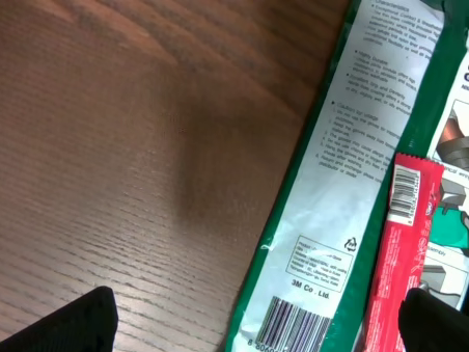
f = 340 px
lateral gap from the fingertips to the black printed barcode at (293, 330): 22 mm to the right
the green pack left-right relation to gripper: Right
left or right from the gripper to the red snack bag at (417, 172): Right
Cam-frame end effector up/down to face the black printed barcode at (293, 330): Down
the green pack camera distance: 200 mm
